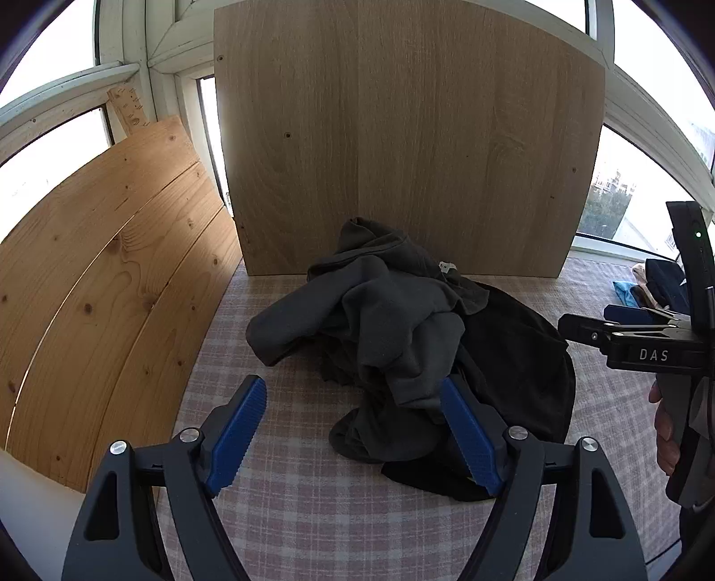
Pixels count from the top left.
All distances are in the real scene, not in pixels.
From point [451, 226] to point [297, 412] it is 0.297 meters.
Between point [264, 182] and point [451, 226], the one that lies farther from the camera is point [451, 226].
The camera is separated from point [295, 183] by 0.305 meters.
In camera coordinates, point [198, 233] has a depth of 0.327 meters.
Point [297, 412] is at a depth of 0.262 meters.
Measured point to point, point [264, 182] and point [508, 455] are 0.343 meters apart.
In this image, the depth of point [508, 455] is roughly 0.064 meters.
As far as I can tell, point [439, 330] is 0.220 meters from the camera.
